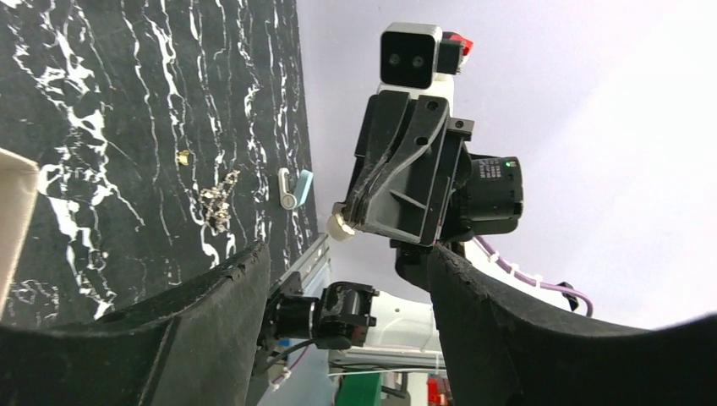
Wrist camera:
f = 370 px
Seen from the camera, which is farther off, pixel [314, 286] or pixel [26, 28]? pixel [314, 286]
